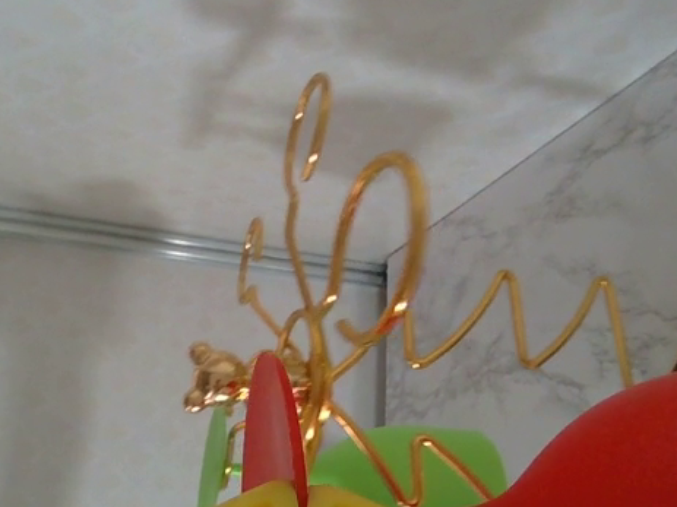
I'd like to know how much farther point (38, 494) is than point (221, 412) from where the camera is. 394 mm
